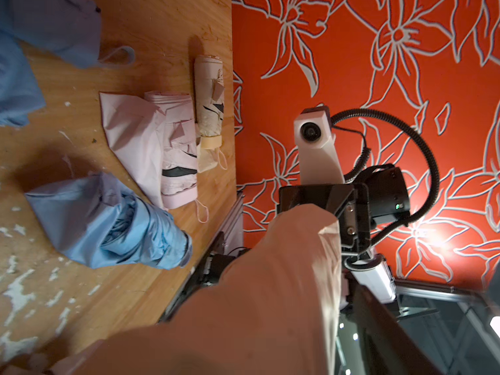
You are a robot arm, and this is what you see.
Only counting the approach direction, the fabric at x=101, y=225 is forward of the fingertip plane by 9 cm.
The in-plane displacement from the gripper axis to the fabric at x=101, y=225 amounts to 15 cm left and 4 cm down.
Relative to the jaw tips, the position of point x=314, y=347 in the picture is lower.
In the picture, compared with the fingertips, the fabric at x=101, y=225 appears higher.
